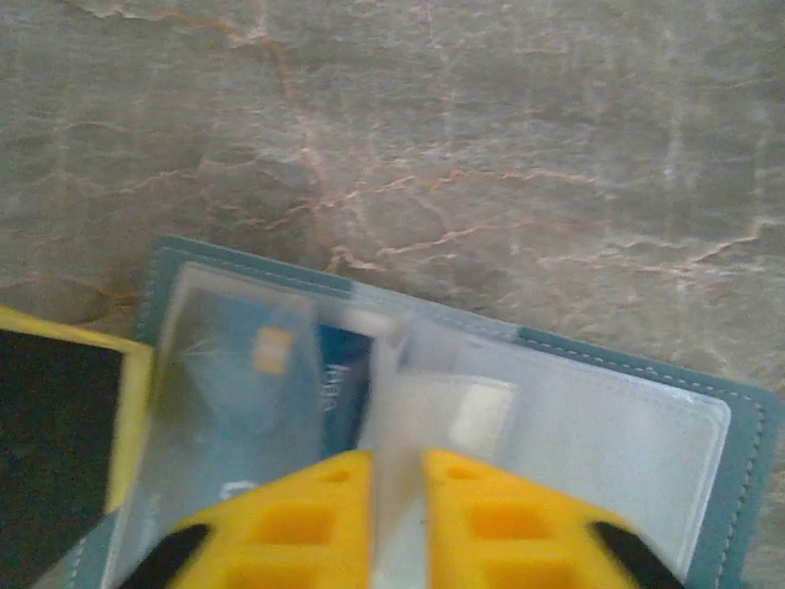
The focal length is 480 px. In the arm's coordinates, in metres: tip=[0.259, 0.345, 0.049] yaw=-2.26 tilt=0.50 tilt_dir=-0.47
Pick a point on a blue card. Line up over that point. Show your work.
Blue card: pixel (341, 368)
Going straight down, the gripper lands at: (411, 435)
Gap right in the image ≈ -0.018 m
Gap up in the image ≈ 0.016 m
Image right, in the arm's axes = (cos(yaw), sin(yaw)) = (cos(-2.26), sin(-2.26)) = (-0.636, -0.772)
Image up, in the arm's axes = (-sin(yaw), cos(yaw)) = (0.772, -0.636)
Move = gap right · image right + gap up · image up = -0.018 · (-0.636, -0.772) + 0.016 · (0.772, -0.636) = (0.024, 0.004) m
New position = tip + move = (0.259, 0.345) + (0.024, 0.004) = (0.283, 0.349) m
Length of the move = √(0.024² + 0.004²) = 0.024 m
Lined up before the move (within 0.02 m)? 0.024 ≥ 0.02, so no
